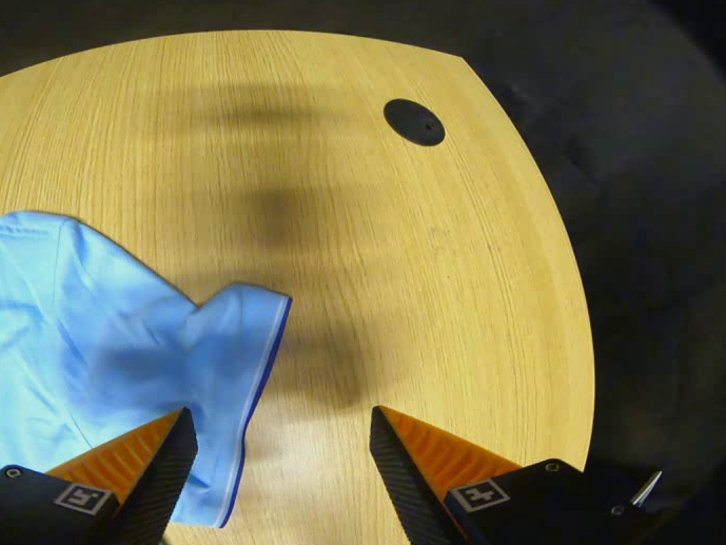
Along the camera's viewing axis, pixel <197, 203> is 6 in out.
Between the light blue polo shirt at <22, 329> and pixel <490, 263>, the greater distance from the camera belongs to pixel <490, 263>.
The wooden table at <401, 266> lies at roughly 8 in from the camera.
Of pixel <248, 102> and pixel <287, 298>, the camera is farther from pixel <248, 102>.
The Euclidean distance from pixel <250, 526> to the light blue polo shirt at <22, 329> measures 7 in.
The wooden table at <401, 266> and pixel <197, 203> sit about 5 in from each other.
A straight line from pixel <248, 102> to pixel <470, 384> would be 10 in long.
